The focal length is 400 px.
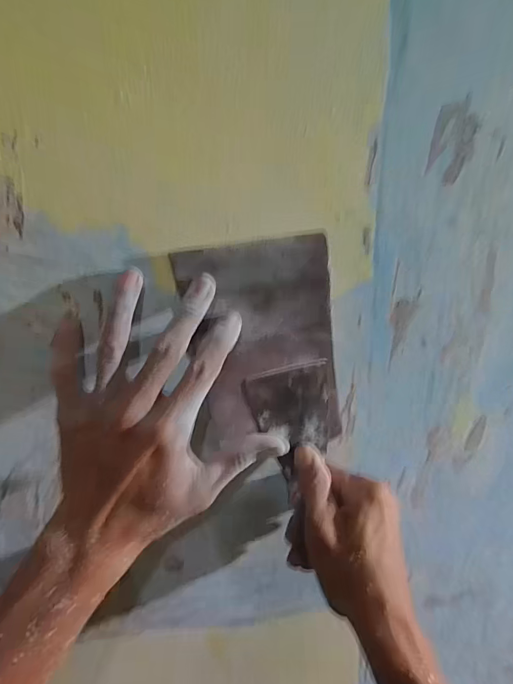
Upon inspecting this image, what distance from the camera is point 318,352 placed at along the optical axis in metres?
0.290

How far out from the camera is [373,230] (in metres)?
0.262

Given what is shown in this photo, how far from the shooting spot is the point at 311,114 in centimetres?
23.2

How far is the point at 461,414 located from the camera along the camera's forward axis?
1.097ft

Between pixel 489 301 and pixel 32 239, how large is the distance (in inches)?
12.44

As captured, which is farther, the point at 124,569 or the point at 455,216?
the point at 455,216

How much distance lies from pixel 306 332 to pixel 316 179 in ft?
0.332

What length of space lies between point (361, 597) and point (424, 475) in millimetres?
138

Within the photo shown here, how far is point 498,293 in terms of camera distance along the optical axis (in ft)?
0.968

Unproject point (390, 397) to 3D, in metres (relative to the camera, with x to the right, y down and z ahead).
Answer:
(0.107, 0.044, 0.315)

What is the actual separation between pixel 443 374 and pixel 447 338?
0.030 meters

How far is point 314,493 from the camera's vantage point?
0.286 m

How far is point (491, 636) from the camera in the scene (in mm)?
463

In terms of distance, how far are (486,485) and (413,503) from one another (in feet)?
0.235

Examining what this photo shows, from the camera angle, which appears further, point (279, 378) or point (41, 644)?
point (279, 378)

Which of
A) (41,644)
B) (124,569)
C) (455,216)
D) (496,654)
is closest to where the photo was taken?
(41,644)

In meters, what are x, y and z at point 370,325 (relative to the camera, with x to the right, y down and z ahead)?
(0.083, -0.012, 0.289)

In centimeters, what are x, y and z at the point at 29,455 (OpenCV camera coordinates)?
(-16.7, 8.4, 29.1)

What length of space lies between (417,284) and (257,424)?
0.511 feet

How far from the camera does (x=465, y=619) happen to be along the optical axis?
0.444 meters

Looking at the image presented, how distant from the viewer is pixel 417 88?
234 mm

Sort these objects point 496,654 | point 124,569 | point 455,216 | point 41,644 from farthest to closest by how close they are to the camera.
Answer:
point 496,654, point 455,216, point 124,569, point 41,644

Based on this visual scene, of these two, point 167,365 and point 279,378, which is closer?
point 167,365
